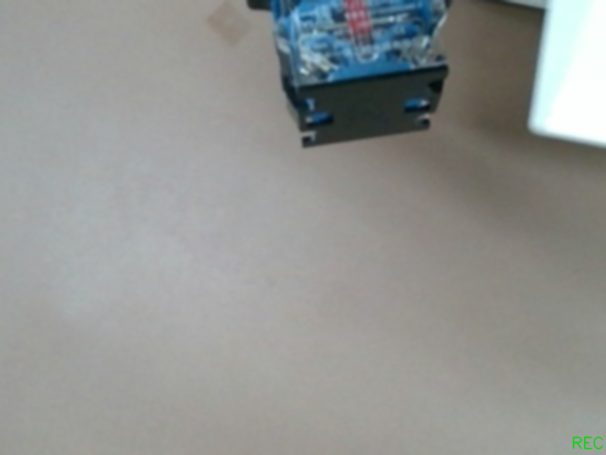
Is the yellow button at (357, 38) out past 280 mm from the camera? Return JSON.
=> {"value": false}
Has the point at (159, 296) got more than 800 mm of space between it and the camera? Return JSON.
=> {"value": false}
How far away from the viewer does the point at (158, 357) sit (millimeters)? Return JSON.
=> {"value_mm": 465}
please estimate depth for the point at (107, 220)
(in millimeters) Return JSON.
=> {"value_mm": 462}
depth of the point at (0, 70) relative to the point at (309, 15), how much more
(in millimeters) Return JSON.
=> {"value_mm": 327}
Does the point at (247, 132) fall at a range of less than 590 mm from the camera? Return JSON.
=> {"value": true}
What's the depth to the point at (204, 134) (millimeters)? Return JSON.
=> {"value_mm": 465}
